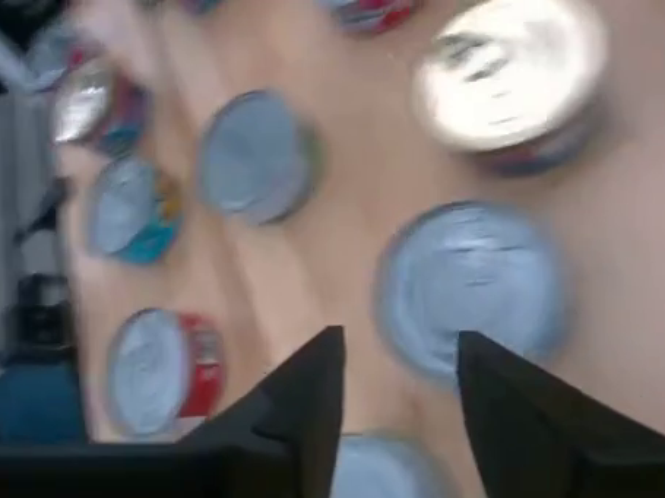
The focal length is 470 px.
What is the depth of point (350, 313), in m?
0.280
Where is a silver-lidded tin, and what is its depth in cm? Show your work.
Pixel: (468, 267)
Edge pixels: (376, 316), (557, 264)
Apparent size = sqrt((557 - 376)**2 + (316 - 264)**2) = 188 px
True size ~ 8.8 cm
Depth = focal length * true size / apparent size = 470 * 8.8 / 188 = 22.0 cm
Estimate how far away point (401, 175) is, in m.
0.283
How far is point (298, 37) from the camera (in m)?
0.355
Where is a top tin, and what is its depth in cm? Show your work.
Pixel: (510, 72)
Edge pixels: (417, 75), (601, 75)
Apparent size = 601 - 417 = 184 px
True size ~ 8.7 cm
Depth = focal length * true size / apparent size = 470 * 8.7 / 184 = 22.2 cm
